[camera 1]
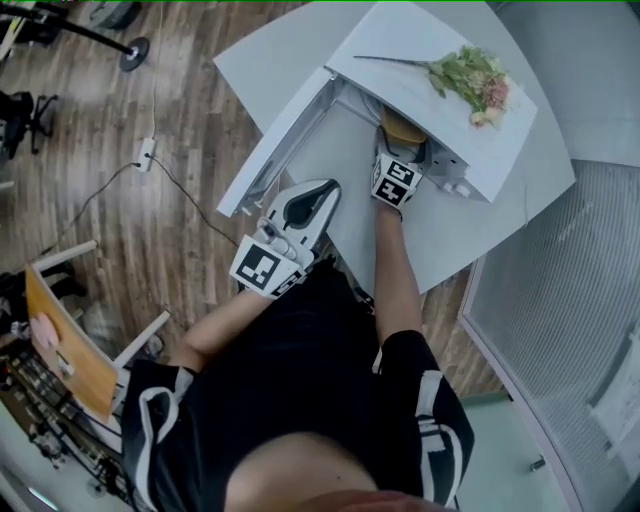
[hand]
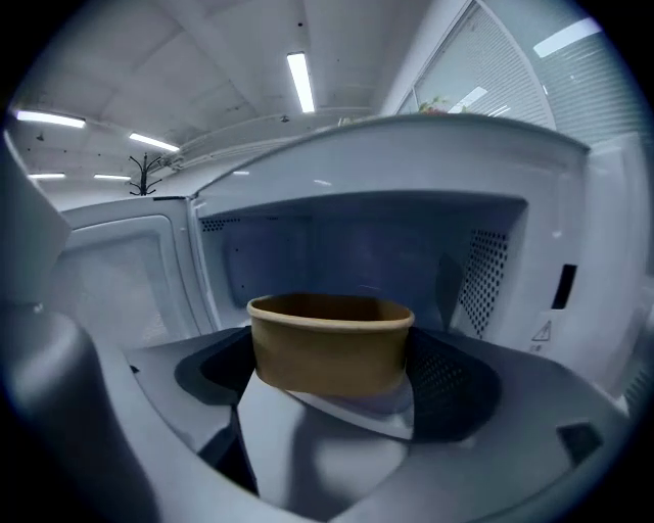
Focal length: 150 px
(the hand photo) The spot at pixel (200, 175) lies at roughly 3.79 m from the camera.
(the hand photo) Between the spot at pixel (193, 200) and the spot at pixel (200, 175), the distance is 5.94 m.
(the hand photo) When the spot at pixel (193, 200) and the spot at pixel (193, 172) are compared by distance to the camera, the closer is the spot at pixel (193, 200).
